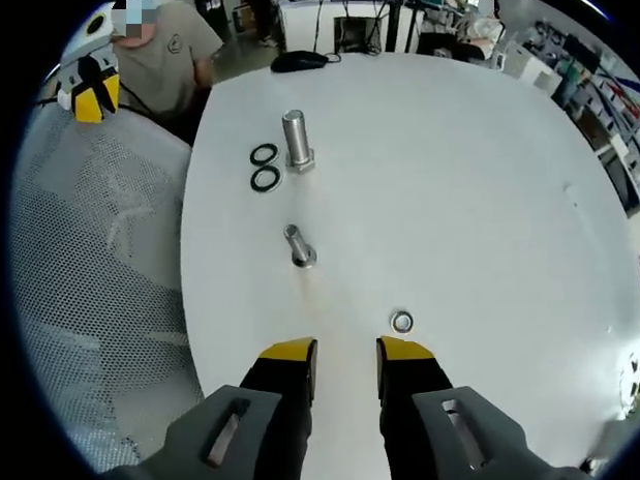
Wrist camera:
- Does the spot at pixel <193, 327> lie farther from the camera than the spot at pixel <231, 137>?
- nope
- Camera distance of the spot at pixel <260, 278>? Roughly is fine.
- about 19cm
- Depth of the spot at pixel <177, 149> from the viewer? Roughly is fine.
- about 25cm
